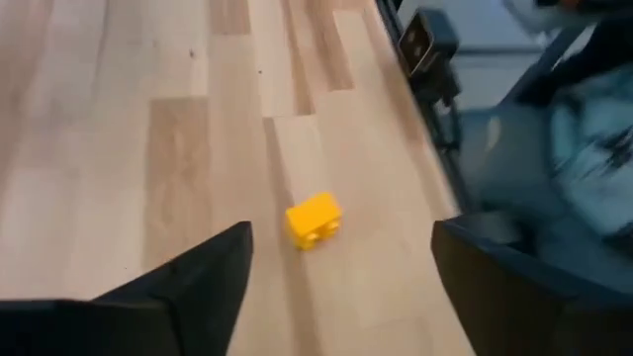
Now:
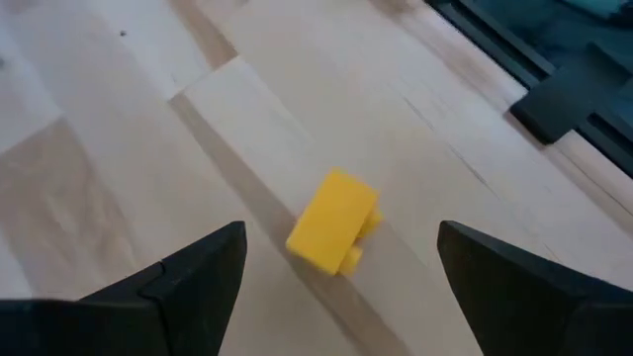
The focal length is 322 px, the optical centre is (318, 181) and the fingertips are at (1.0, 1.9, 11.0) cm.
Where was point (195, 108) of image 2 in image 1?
[276, 132]
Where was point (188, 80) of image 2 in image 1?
[279, 113]
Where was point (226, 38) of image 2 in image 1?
[312, 99]
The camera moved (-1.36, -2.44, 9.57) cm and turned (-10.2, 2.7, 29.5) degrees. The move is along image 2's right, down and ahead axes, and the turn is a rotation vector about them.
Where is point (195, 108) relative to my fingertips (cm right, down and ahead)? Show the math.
In image 1: (276, 132)
Lens distortion: small
Without the rotation = (276, 132) rotated by (10.2, -2.7, -29.5) degrees = (225, 106)
Parallax in x = 225 - 195 = 30 px
Pixels from centre = 225 - 318 = -93 px
Depth = (focal length * move right - pixels from centre * move ahead) / parallax = (322 * (-1.36) - (-93) * 9.57) / 30 = (-437.92 - (-890.01)) / 30 = 452.09 / 30 = 15.1 cm
Right of the camera = (x - centre x) * depth / focal length = (195 - 318) * 15.1 / 322 = -5.8 cm
Down from the camera = (y - centre y) * depth / focal length = (108 - 181) * 15.1 / 322 = -3.4 cm
From the fingertips = (right, down, depth) - fingertips = (-5.8, -3.4, 15.1) - (1.0, 1.9, 11.0) = (-6.8, -5.3, 4.1) cm
Would the fingertips close on that exact spot? no
